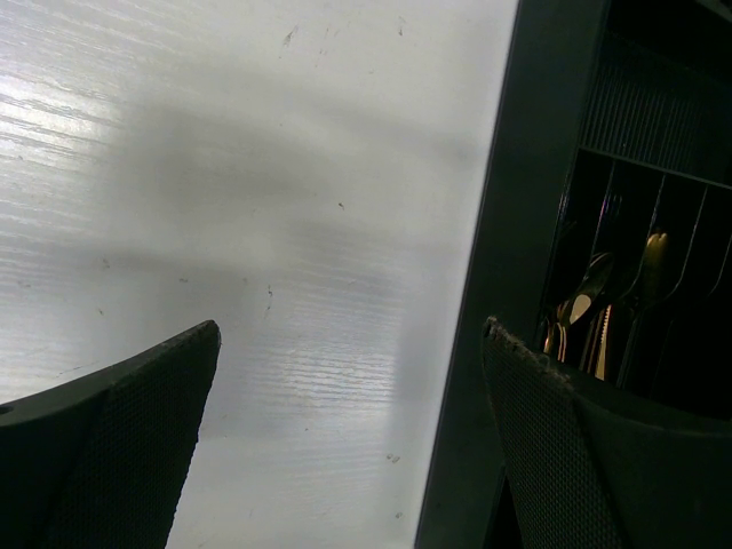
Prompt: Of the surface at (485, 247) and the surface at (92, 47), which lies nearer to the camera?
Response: surface at (92, 47)

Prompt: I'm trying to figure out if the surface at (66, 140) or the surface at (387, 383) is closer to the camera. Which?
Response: surface at (66, 140)

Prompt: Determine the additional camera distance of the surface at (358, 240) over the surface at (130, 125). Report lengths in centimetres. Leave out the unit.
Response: 5.0

